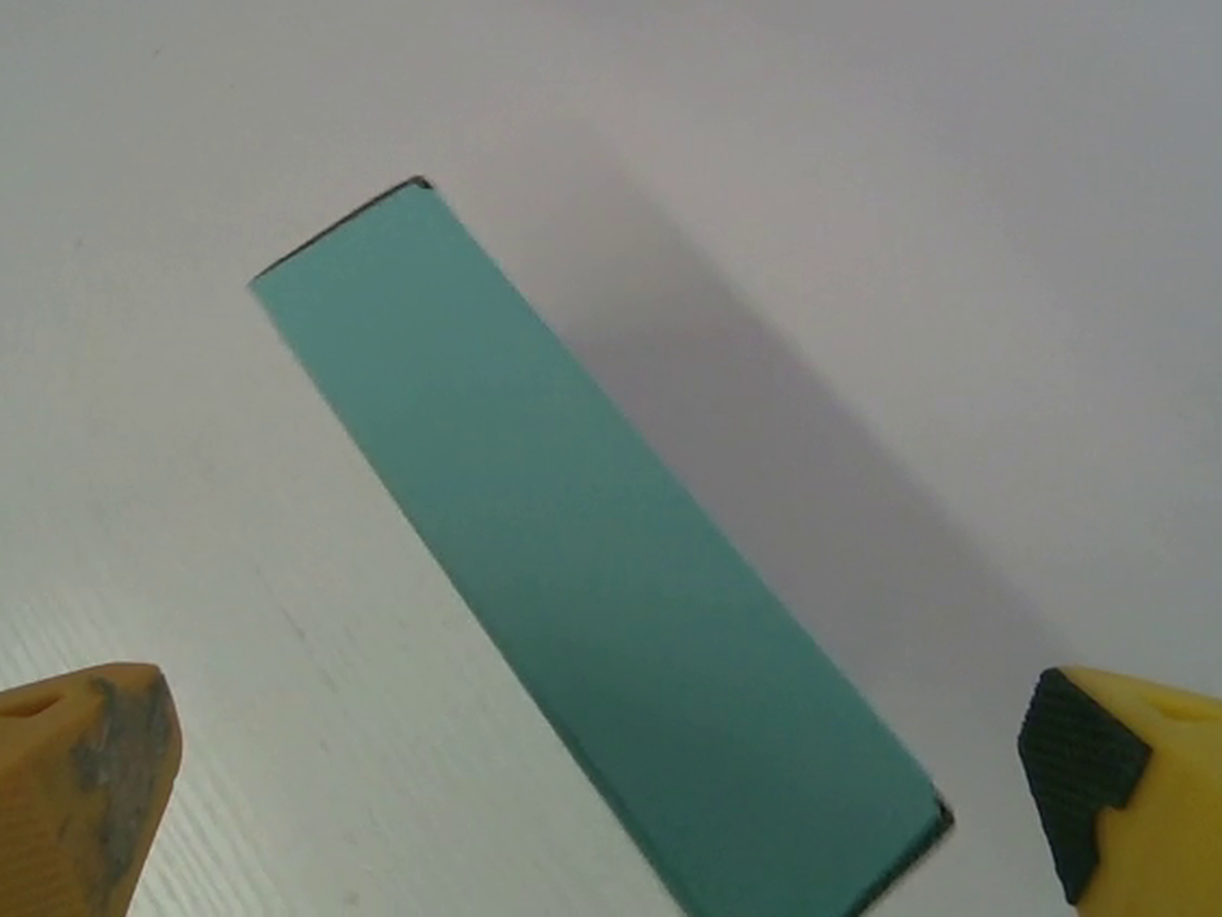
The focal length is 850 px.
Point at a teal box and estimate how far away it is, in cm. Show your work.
Pixel: (746, 766)
Edge pixels: (497, 643), (687, 492)
Span in pixels = √((687 − 497)² + (643 − 492)²) = 243 px
True span ≈ 4.0 cm
Distance from the camera = focal length × true span ÷ span in pixels = 850 × 4.0 ÷ 243 = 14.0 cm
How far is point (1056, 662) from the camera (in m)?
0.232
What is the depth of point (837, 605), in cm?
23.9
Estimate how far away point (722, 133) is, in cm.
29.3
